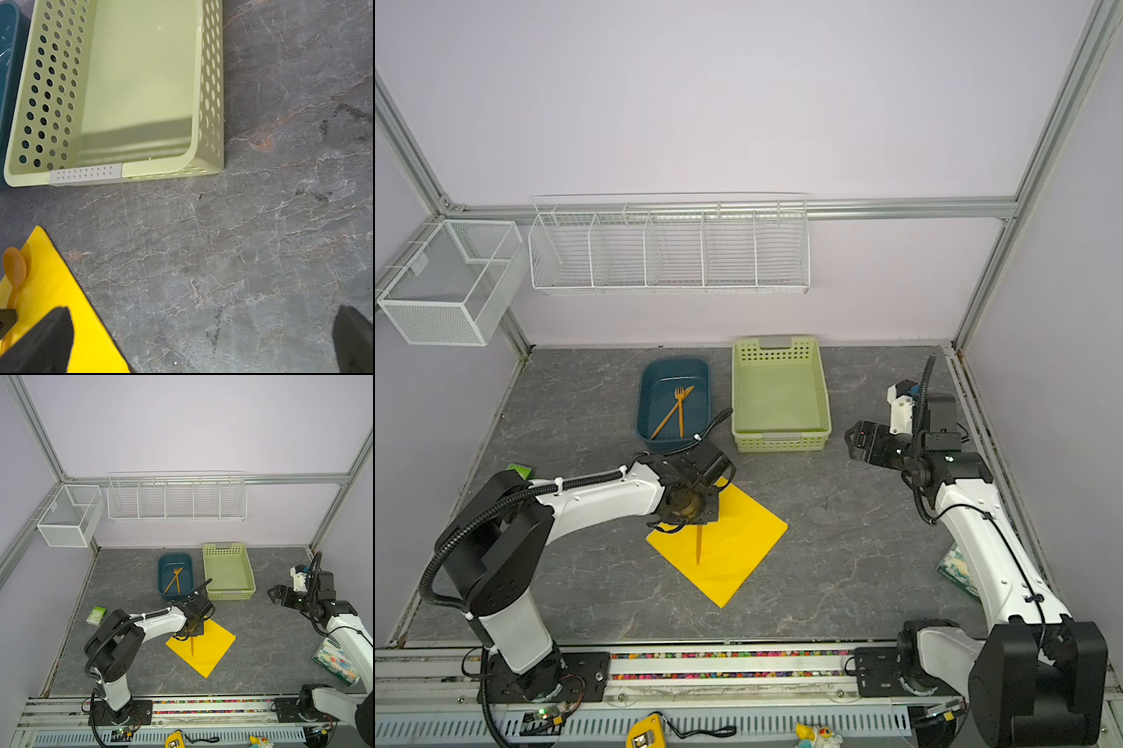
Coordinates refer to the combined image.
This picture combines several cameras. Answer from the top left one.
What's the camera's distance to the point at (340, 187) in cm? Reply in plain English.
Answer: The camera is 24 cm from the point at (340, 187).
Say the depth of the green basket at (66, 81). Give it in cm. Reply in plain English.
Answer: About 36 cm from the camera.
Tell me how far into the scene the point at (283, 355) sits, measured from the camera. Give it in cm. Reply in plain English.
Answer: The depth is 24 cm.
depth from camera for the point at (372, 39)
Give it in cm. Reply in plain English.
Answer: That's 24 cm.
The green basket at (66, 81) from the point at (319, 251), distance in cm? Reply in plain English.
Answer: It's about 33 cm.
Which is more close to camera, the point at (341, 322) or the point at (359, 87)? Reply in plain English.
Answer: The point at (341, 322) is the nearer one.
